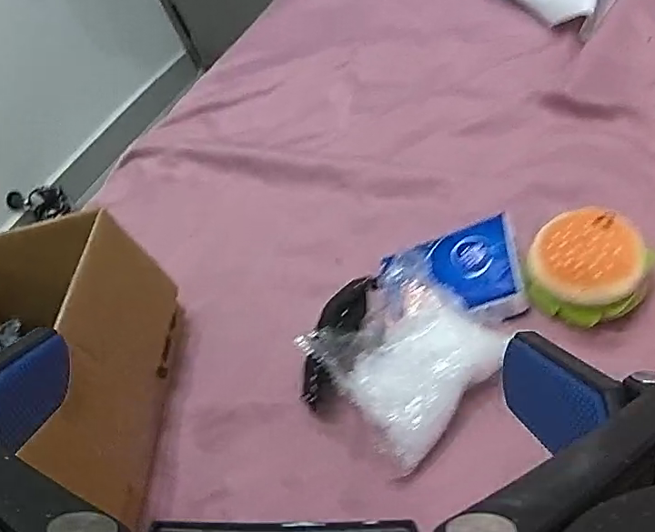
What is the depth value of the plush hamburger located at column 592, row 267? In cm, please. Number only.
29.3
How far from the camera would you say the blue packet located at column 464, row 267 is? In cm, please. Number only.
33.4
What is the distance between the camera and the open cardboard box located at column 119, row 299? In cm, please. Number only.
36.2
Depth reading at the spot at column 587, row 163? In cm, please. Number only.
37.9
